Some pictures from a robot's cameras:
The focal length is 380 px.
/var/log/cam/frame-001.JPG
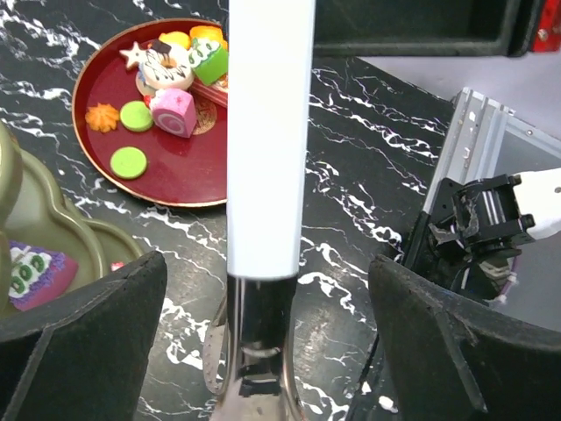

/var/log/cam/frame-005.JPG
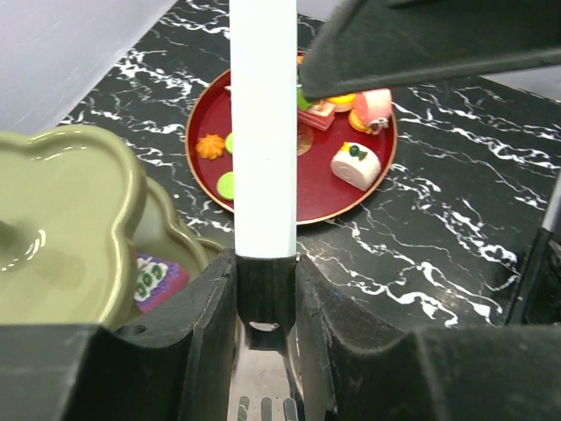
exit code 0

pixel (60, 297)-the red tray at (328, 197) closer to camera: pixel (60, 297)
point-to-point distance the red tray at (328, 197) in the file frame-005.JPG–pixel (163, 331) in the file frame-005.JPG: 461 mm
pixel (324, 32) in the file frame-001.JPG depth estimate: 112 mm
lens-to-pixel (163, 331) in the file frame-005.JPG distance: 71 mm
